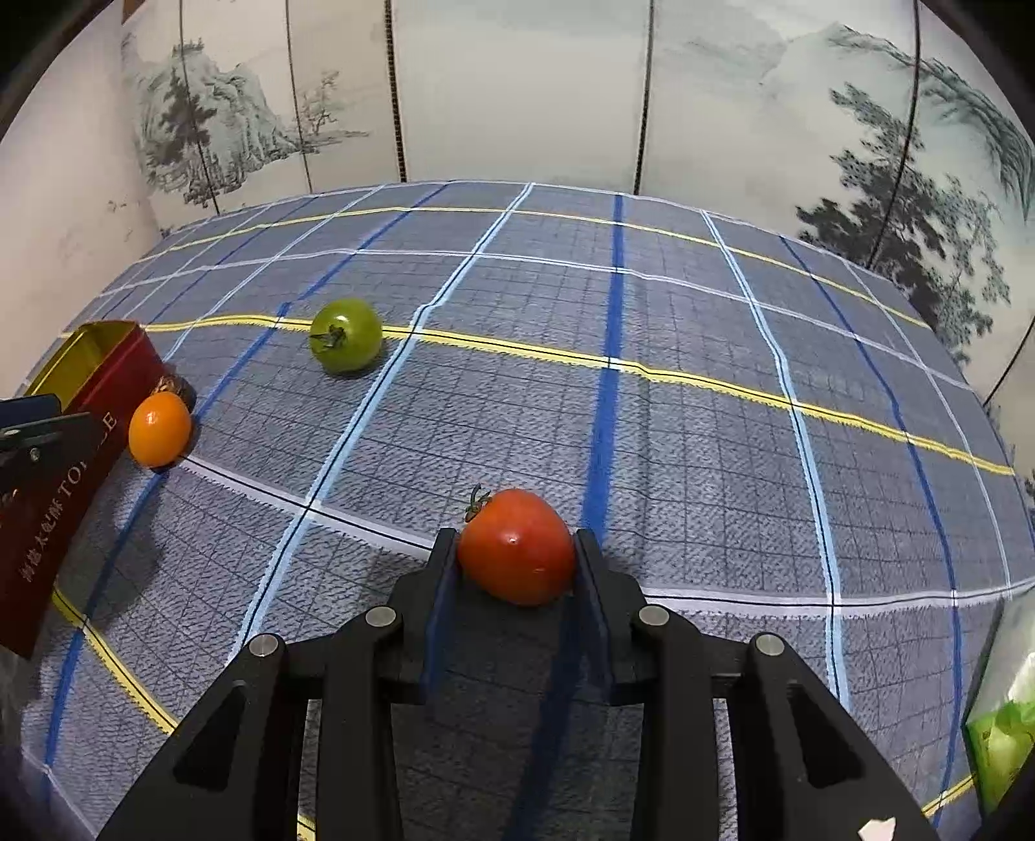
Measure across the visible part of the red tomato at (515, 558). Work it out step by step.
True span: about 3.2 cm
Edges: (504, 601), (533, 493)
Span in pixels = sqrt((533 - 504)^2 + (601 - 493)^2) = 112 px
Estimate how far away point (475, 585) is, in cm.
12.0
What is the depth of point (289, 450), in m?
0.157
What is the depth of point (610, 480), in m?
0.146
